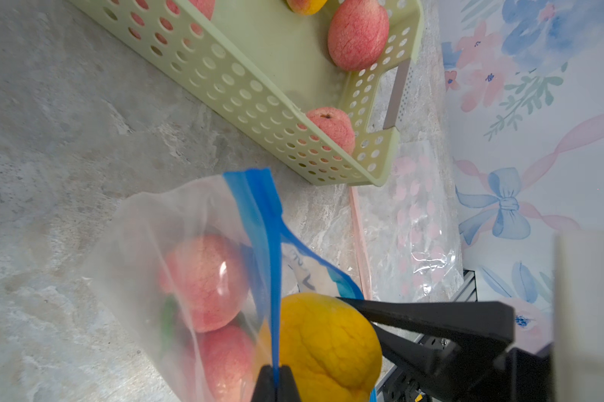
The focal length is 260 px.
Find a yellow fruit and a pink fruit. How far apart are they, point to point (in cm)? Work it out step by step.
Yellow fruit: pixel (331, 352), depth ≈ 10.1 cm
Pink fruit: pixel (358, 25), depth ≈ 26.4 cm
Difference across the image ≈ 25.3 cm
Depth difference = 26.4 - 10.1 = 16.3 cm
Distance = sqrt(difference across the image^2 + depth difference^2) = sqrt(25.3^2 + 16.3^2) = 30.1 cm
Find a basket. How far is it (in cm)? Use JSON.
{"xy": [255, 41], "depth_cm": 24.9}
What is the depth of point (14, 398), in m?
0.156
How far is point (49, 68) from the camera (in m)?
0.162
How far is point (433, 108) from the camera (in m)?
0.469
